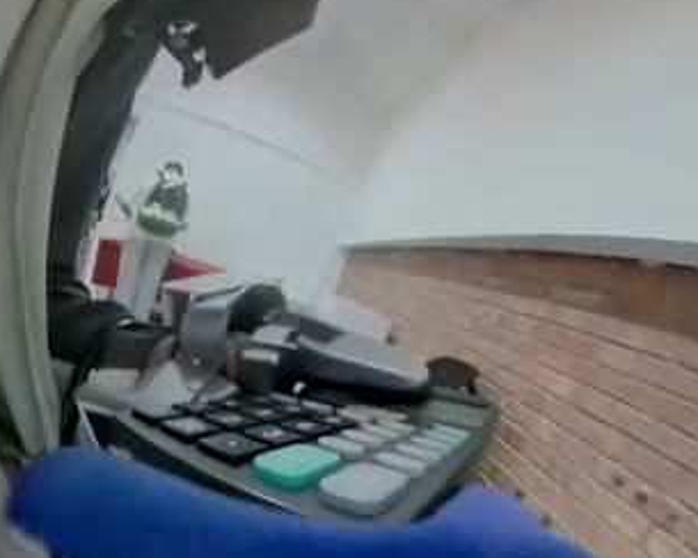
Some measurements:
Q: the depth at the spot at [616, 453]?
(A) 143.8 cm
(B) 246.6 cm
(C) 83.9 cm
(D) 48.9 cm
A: D
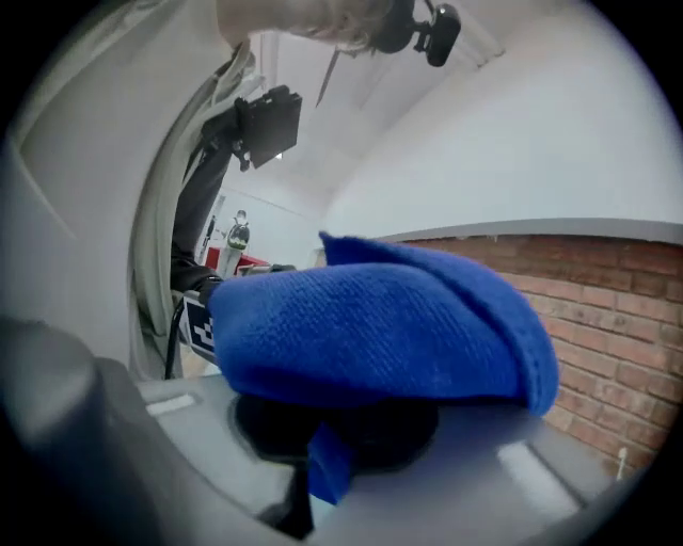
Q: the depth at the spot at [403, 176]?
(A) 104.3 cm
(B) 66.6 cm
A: A
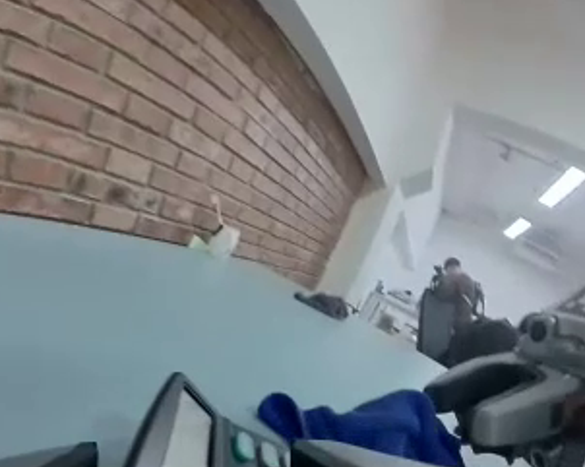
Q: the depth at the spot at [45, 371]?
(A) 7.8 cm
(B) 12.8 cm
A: B
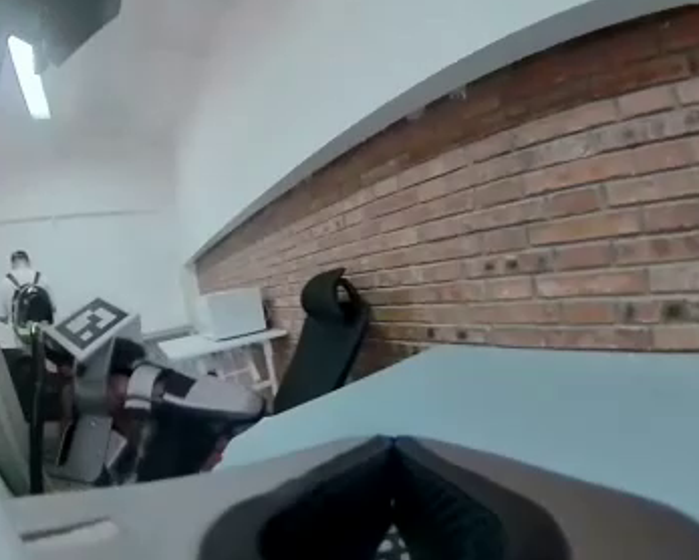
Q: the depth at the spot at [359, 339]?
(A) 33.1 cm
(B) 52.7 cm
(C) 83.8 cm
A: C
